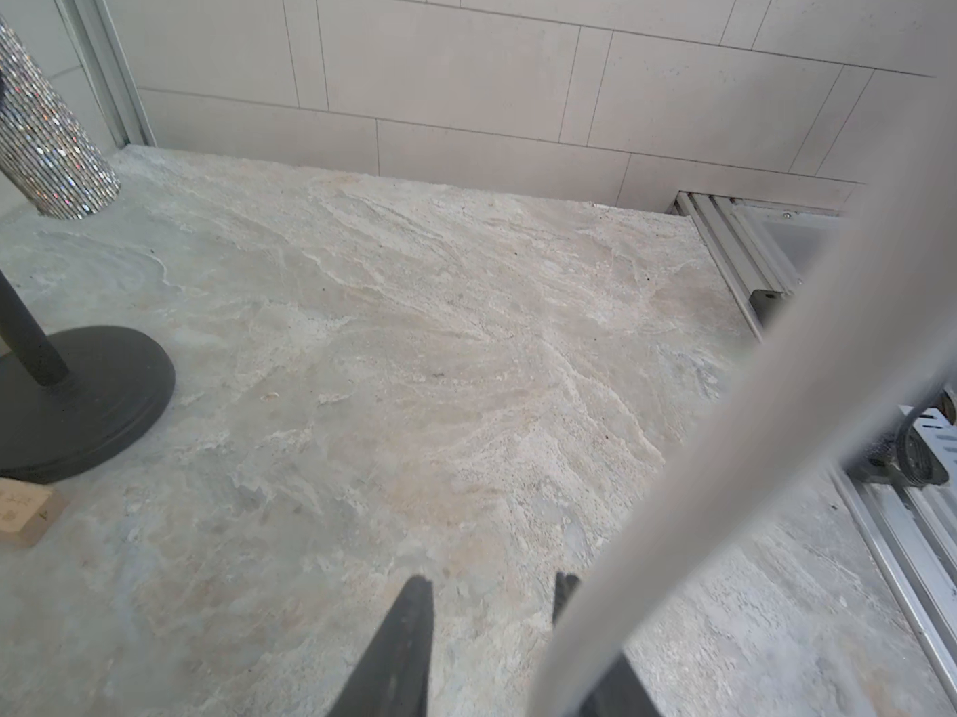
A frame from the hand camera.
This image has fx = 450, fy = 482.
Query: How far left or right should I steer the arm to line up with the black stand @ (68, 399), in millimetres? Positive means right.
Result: -260
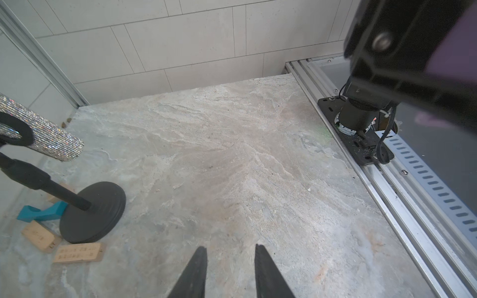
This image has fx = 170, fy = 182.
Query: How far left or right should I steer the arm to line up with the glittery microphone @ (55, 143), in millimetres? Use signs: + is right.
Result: -236
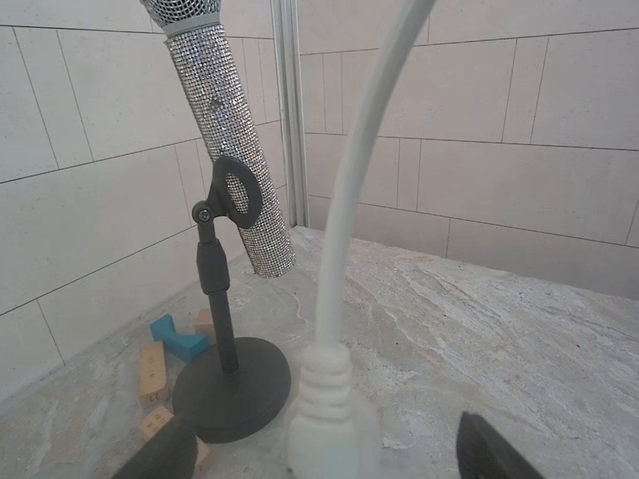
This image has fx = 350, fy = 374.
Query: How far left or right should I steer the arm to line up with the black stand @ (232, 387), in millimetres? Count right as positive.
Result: -89
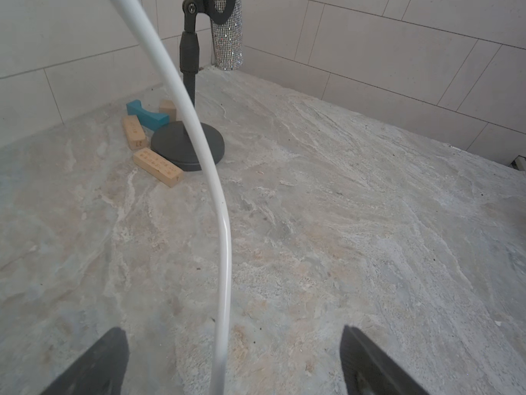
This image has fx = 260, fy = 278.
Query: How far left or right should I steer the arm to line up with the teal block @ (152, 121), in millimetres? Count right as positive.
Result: -136
